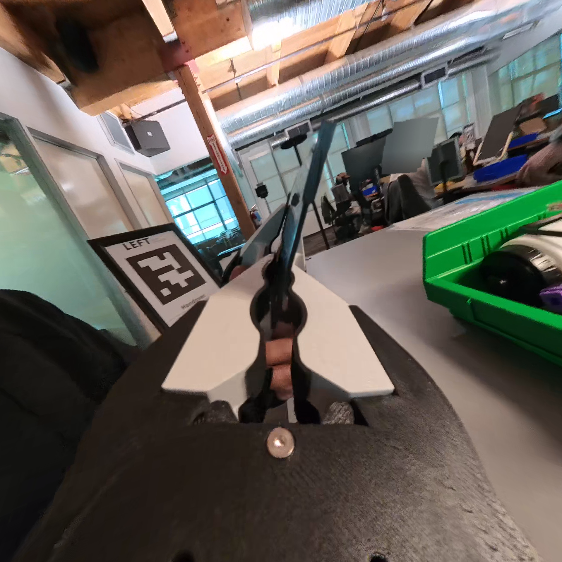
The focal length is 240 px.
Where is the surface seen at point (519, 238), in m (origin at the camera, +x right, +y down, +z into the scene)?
(0.240, -0.043, 0.236)

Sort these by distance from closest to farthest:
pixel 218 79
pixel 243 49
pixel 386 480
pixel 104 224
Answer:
pixel 386 480 → pixel 104 224 → pixel 243 49 → pixel 218 79

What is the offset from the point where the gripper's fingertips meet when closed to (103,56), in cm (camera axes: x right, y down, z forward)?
(-190.2, -238.5, 237.2)

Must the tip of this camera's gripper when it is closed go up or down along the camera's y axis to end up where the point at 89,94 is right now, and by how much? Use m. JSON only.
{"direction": "up", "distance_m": 2.052}

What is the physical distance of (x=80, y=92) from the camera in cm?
259.9

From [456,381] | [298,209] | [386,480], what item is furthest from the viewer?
[456,381]

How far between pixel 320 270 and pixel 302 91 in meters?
4.853

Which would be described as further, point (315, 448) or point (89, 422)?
point (89, 422)

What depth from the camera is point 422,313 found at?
310mm

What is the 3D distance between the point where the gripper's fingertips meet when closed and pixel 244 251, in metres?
0.059

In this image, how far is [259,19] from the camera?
2.050 meters

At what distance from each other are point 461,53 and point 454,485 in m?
7.402

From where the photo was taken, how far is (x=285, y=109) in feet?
14.575

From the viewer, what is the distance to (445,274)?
0.899 feet

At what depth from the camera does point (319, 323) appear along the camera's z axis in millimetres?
87

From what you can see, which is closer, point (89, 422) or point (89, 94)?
point (89, 422)

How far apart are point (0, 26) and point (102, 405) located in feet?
11.481

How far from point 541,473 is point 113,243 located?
751 millimetres

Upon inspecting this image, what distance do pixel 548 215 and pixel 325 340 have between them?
1.185 ft

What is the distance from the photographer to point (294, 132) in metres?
4.247

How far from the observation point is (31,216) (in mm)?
1848

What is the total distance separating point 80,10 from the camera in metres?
2.222

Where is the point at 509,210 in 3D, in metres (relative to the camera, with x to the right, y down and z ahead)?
(0.260, -0.081, 0.268)

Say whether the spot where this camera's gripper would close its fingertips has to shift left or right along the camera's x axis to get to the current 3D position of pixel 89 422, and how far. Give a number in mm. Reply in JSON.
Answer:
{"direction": "left", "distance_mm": 219}

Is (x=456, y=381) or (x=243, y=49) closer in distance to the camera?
(x=456, y=381)

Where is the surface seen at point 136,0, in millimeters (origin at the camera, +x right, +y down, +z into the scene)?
(-1420, -2755, 2318)

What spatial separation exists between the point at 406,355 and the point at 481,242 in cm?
27.9
